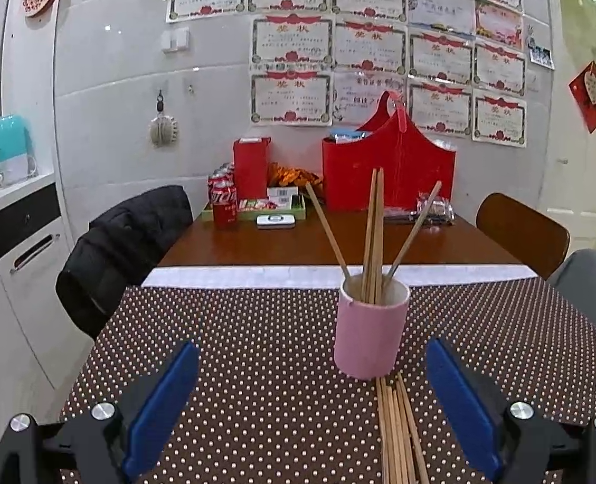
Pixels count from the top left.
[request] Order the point at <132, 168> and the point at <473, 404> by distance to the camera: which is closest?
[A] the point at <132, 168>
[B] the point at <473, 404>
[reply] B
[request] How far from the camera would you say the point at <95, 181> is?
[A] 1.101 meters
[B] 1.814 meters
[reply] A
[request] Could you estimate how far the point at <274, 144> is from the camera?
[A] 1.086 meters
[B] 2.073 meters
[C] 0.569 meters
[D] 3.955 meters
[reply] A
[request] Please tell me the depth of the point at <112, 177> as seen from the camera.
[A] 1.099 meters
[B] 3.373 meters
[C] 1.926 meters
[D] 0.628 meters
[reply] A
